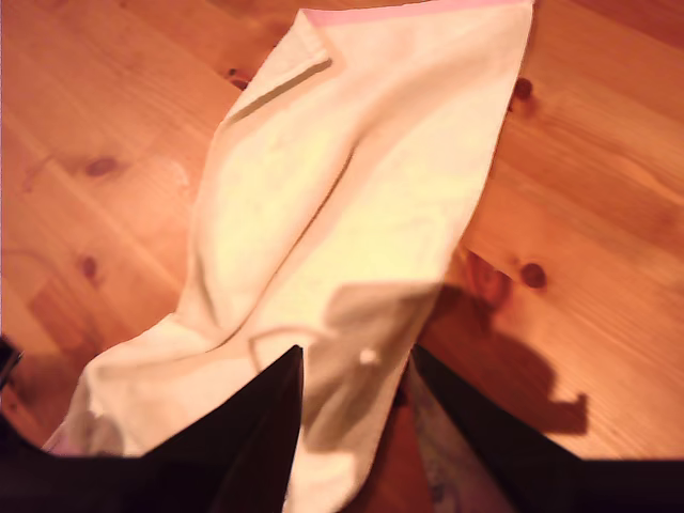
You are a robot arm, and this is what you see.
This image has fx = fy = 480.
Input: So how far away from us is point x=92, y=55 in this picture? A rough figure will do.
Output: around 43 centimeters
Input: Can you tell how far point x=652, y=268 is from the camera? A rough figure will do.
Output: around 28 centimeters
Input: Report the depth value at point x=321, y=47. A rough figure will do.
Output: around 37 centimeters
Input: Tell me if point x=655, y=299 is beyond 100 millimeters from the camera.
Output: yes
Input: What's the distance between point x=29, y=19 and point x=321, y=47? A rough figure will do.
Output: around 31 centimeters
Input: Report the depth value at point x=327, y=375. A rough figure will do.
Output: around 30 centimeters
